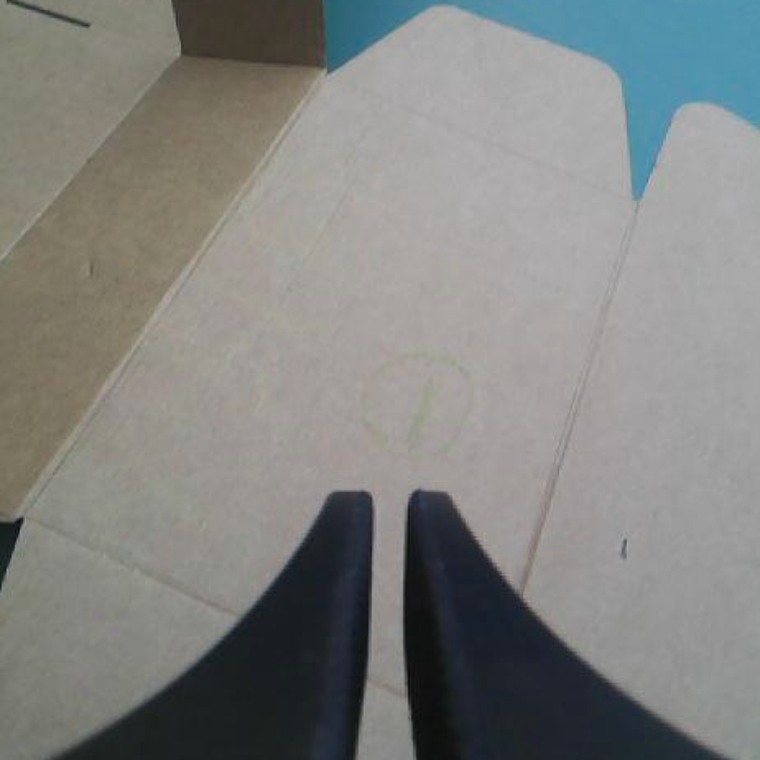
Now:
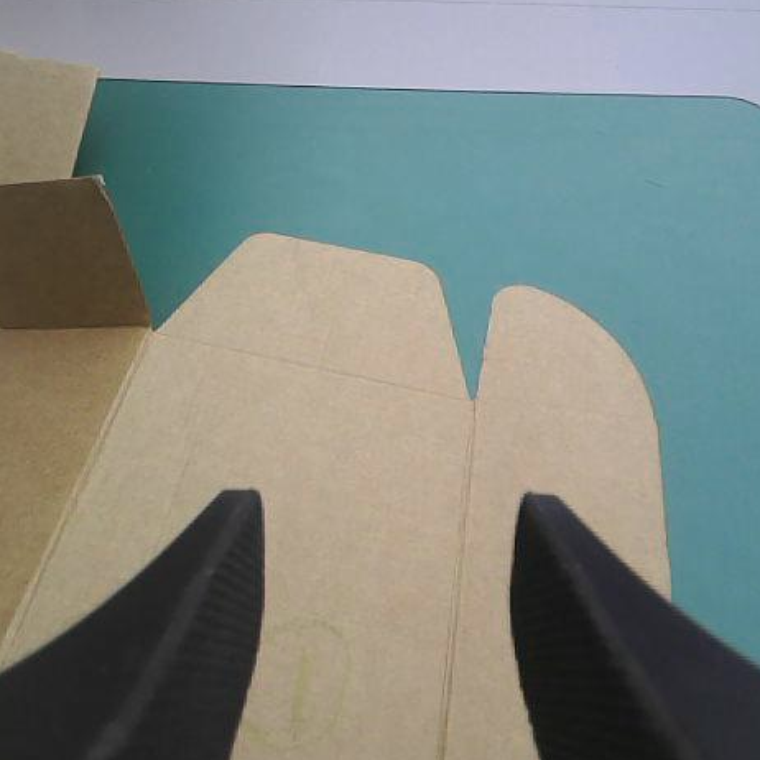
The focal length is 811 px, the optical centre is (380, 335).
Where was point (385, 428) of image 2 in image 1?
[542, 208]
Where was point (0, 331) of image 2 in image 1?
[182, 56]
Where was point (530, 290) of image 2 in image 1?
[717, 110]
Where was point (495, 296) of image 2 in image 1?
[678, 110]
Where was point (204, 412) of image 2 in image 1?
[365, 158]
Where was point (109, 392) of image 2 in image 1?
[277, 122]
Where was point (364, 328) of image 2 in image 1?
[536, 113]
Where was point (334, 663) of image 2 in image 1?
[458, 397]
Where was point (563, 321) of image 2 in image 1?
[749, 144]
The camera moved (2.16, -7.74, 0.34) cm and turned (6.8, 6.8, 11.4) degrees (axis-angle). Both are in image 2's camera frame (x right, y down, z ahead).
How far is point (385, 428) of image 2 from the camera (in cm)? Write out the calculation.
In image 1: (542, 208)
Lens distortion: small
Without the rotation = (542, 208) rotated by (-6.8, -6.8, -11.4) degrees = (425, 287)
Shift in y = 287 - 428 = -141 px
Pixels from centre = 287 - 335 = -48 px
Depth = (focal length * move down - pixels from centre * move ahead) / shift = (811 * (-7.74) - (-48) * 0.34) / (-141) = (-6277.14 - (-16.32)) / (-141) = -6260.82 / (-141) = 44.4 cm
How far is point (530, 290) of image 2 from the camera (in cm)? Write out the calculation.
In image 1: (717, 110)
Lens distortion: small
Without the rotation = (717, 110) rotated by (-6.8, -6.8, -11.4) degrees = (564, 168)
Shift in y = 168 - 290 = -122 px
Pixels from centre = 168 - 335 = -167 px
Depth = (focal length * move down - pixels from centre * move ahead) / shift = (811 * (-7.74) - (-167) * 0.34) / (-122) = (-6277.14 - (-56.78)) / (-122) = -6220.36 / (-122) = 51.0 cm
